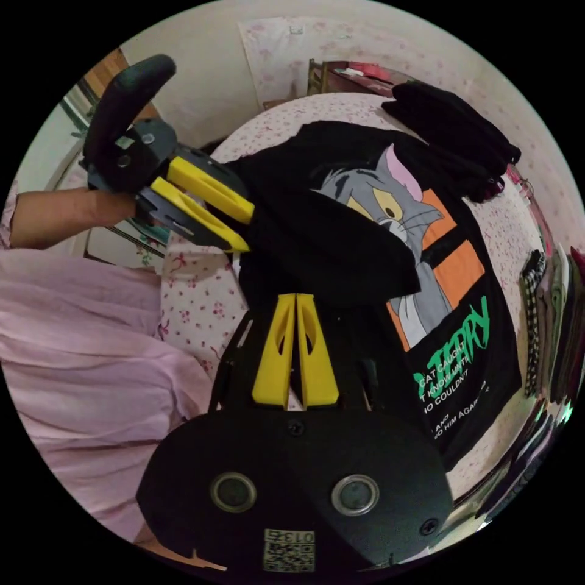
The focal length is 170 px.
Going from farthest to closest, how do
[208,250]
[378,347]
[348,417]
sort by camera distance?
[208,250] > [378,347] > [348,417]

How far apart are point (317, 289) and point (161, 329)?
9.46 inches

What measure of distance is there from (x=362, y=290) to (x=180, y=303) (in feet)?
0.81

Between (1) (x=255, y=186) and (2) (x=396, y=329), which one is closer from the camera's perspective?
(2) (x=396, y=329)

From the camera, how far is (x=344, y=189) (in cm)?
22.3

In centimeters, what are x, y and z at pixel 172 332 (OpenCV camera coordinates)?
(-17.7, 5.3, 20.9)

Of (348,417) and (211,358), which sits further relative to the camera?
(211,358)

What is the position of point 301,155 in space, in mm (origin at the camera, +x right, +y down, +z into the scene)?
(16, -246, 240)

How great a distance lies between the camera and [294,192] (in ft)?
0.72

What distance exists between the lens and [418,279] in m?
0.19

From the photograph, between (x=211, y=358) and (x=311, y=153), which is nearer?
(x=211, y=358)

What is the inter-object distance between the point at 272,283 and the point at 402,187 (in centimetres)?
27.0

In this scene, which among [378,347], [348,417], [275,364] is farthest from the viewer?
[378,347]

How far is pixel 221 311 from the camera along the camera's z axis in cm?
20.8

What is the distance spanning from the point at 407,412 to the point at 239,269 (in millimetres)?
297

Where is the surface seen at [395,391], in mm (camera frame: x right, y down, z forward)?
(131, 121, 172)

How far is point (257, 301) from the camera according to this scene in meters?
0.20

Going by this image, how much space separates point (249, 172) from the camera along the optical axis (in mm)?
237

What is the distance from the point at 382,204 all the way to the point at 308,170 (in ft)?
0.43

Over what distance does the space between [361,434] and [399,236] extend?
0.808 ft

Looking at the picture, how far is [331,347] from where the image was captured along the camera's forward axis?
3.10 inches

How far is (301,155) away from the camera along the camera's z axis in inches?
9.45

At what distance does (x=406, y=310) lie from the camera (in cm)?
18.9
